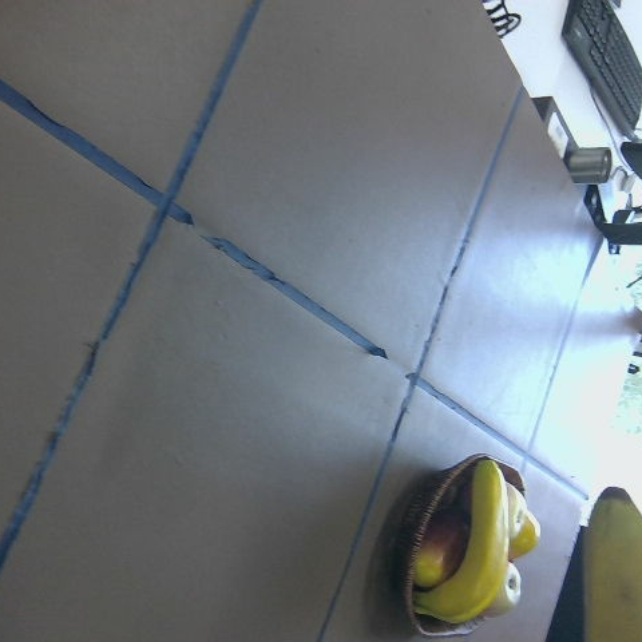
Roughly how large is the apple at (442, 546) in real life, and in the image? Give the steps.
Actual size ≈ 9.5 cm
Opposite edges: (427, 587), (457, 510)
Size in pixels = √((457 − 427)² + (587 − 510)²) = 83 px
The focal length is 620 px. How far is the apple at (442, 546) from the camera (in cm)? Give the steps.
Depth = focal length × actual size / size in pixels = 620 × 9.5 / 83 = 71.0 cm
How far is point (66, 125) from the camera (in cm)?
37.3
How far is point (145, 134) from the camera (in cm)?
41.2
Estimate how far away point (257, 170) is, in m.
0.49
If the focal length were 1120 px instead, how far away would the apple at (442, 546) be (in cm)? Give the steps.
Depth = focal length × actual size / size in pixels = 1120 × 9.5 / 83 = 128.2 cm
